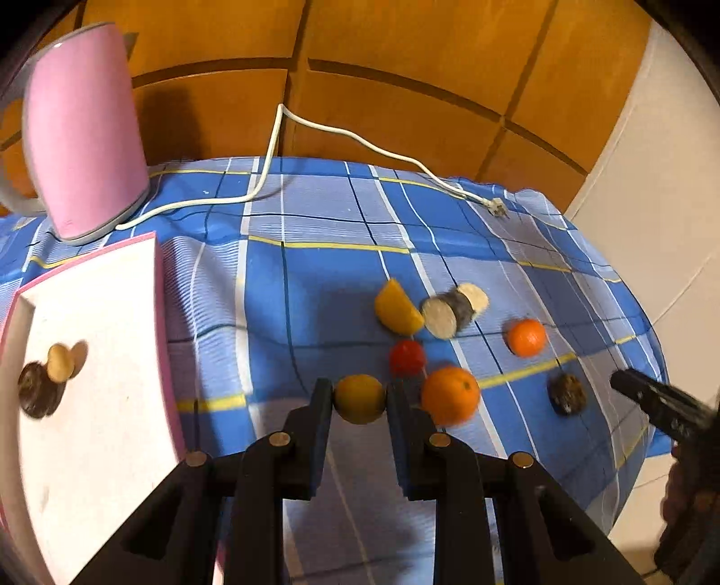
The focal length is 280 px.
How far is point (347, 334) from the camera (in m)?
0.201
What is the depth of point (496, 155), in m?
0.436
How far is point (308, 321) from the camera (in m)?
0.198
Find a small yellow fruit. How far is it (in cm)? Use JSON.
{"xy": [359, 398], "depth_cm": 10.8}
